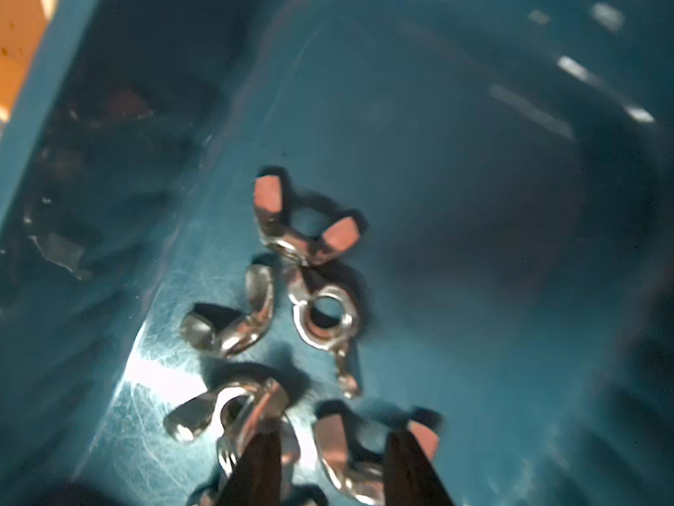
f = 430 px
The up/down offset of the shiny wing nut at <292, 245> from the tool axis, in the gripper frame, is 1 inch up.
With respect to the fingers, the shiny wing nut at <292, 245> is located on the left.
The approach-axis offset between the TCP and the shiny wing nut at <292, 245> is 2 inches.
